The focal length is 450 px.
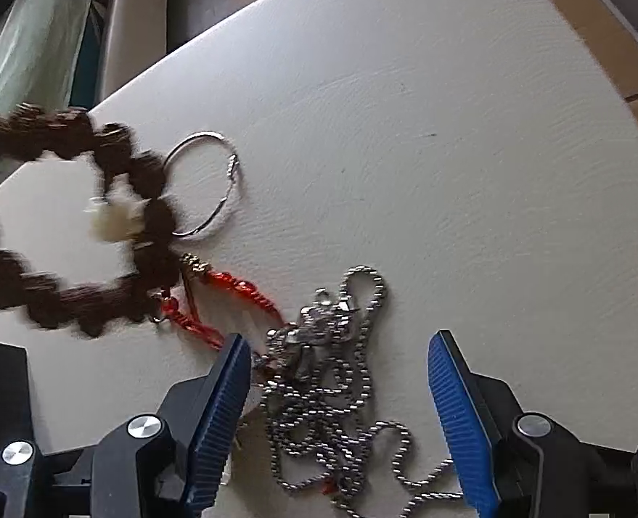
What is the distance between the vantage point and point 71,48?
1.724ft

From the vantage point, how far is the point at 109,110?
25.0 cm

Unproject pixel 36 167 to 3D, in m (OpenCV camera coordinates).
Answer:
(-0.208, -0.063, 0.276)

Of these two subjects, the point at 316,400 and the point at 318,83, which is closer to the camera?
the point at 316,400

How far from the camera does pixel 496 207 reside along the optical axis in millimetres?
136

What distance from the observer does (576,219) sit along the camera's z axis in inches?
4.82

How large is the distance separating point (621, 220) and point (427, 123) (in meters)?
0.077

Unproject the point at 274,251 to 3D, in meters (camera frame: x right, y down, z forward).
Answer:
(-0.017, -0.003, 0.170)

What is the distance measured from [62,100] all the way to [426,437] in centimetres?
57.4

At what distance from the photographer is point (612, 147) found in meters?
0.121

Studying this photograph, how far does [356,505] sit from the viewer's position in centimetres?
13.1

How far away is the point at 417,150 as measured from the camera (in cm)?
15.3

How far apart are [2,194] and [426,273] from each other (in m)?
0.333

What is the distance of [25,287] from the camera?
0.360ft

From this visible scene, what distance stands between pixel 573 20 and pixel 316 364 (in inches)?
29.25

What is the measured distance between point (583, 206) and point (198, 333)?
5.84 inches

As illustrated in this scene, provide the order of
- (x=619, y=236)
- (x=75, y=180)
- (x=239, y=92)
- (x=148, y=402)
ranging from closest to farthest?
(x=619, y=236) → (x=148, y=402) → (x=239, y=92) → (x=75, y=180)

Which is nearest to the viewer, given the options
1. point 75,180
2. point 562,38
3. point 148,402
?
point 562,38

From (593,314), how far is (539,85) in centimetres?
8.2

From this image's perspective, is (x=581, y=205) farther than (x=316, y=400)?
No

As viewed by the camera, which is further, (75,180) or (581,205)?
(75,180)

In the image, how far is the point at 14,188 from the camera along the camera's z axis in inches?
11.23

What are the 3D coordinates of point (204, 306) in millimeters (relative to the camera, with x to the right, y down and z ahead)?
(-47, 20, 178)
